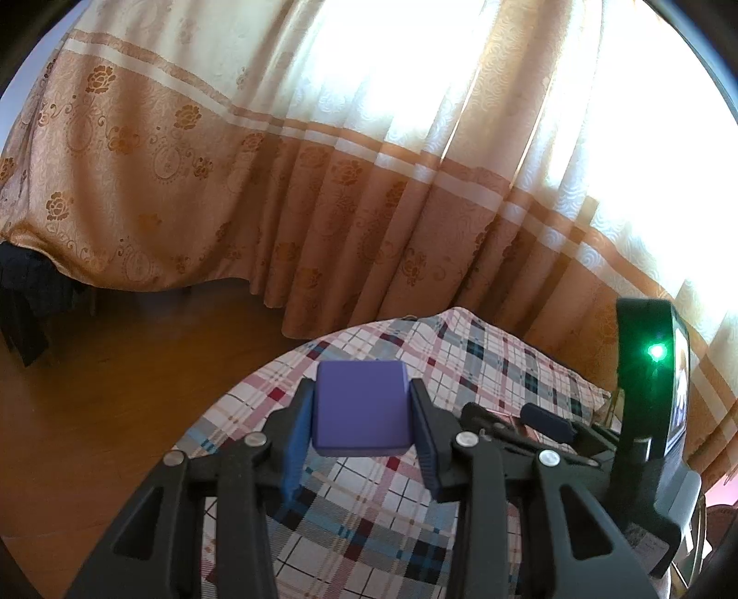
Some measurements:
Prompt: Quick one: depth of the spot at pixel (341, 261)?
Response: 72.7cm.

Prompt: Quick one: depth of the spot at pixel (218, 196)?
Response: 81.4cm.

Prompt: Quick one: depth of the spot at pixel (266, 284)?
Response: 106.9cm.

